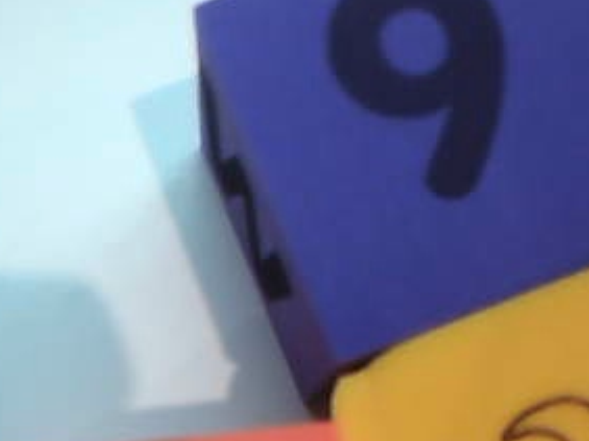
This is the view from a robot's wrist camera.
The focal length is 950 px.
(1) Which one is closer up, the surface at x=209, y=439 or the surface at x=72, y=295?
Solution: the surface at x=209, y=439
(2) I want to know how far the surface at x=199, y=433 is from the camera.
Solution: 15.8 centimeters
(3) Would the surface at x=416, y=120 be farther from the viewpoint than the surface at x=168, y=299? True or false?
Solution: false
